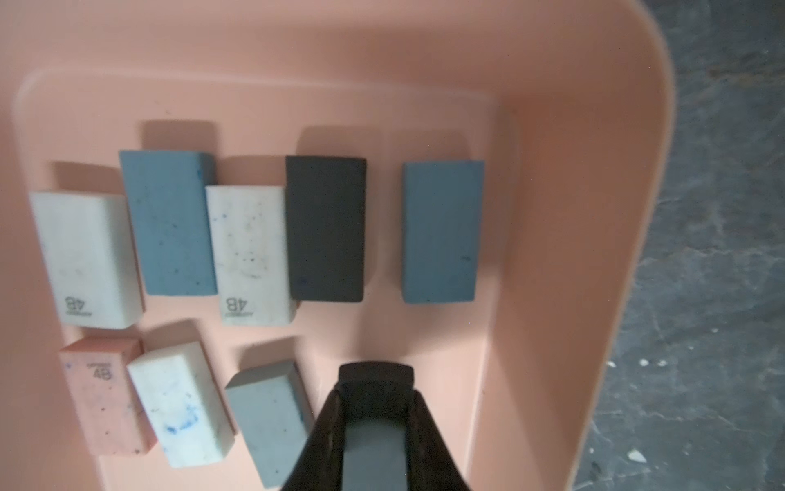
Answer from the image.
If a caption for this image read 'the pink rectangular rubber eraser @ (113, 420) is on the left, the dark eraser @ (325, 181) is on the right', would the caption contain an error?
no

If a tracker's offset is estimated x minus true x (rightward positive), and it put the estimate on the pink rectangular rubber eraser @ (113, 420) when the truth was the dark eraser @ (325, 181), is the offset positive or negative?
negative

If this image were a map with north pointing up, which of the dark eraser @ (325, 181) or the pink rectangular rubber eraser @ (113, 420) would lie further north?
the dark eraser

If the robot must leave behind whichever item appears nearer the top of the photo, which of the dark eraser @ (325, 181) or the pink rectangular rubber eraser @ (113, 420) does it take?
the pink rectangular rubber eraser

